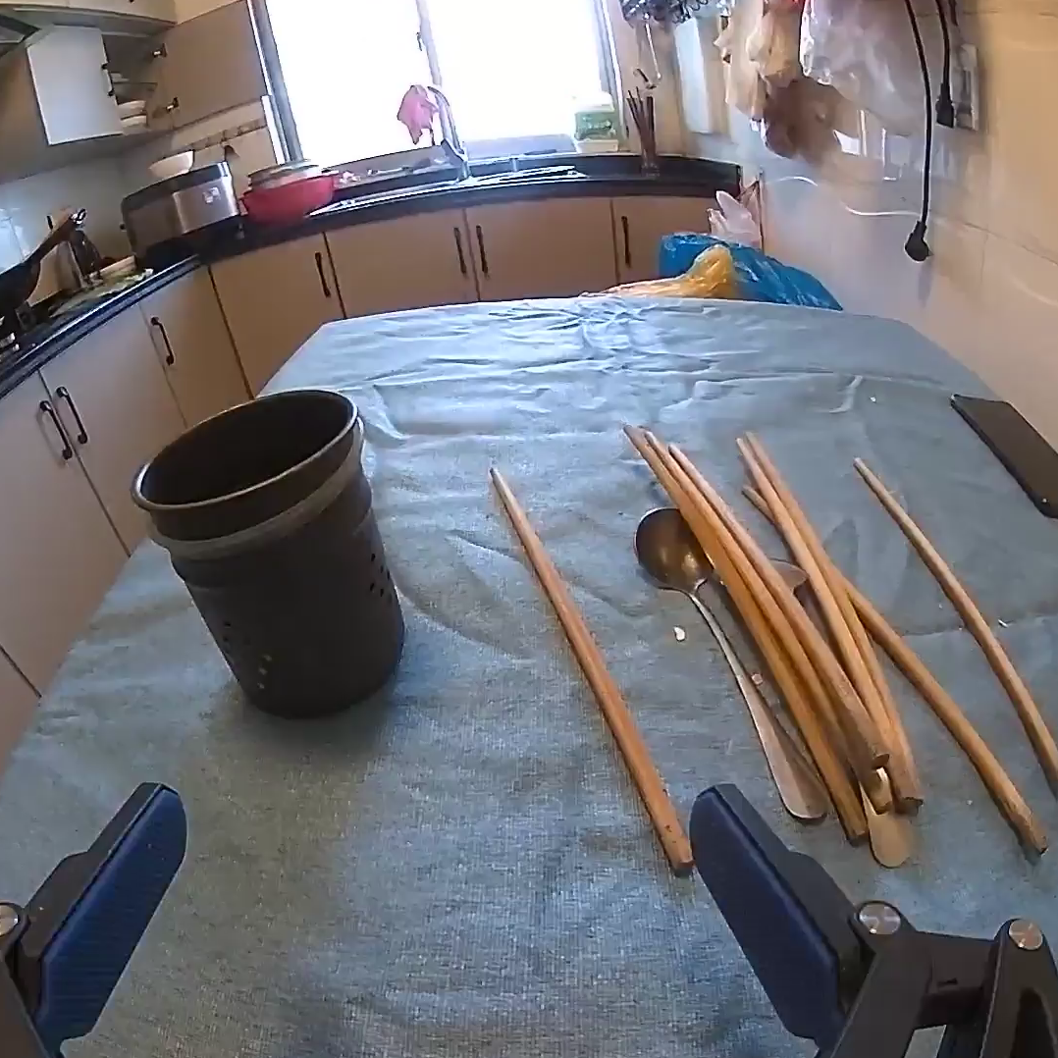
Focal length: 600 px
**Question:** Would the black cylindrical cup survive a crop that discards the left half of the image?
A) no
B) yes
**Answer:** A

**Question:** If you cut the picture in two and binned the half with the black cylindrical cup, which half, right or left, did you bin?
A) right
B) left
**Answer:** B

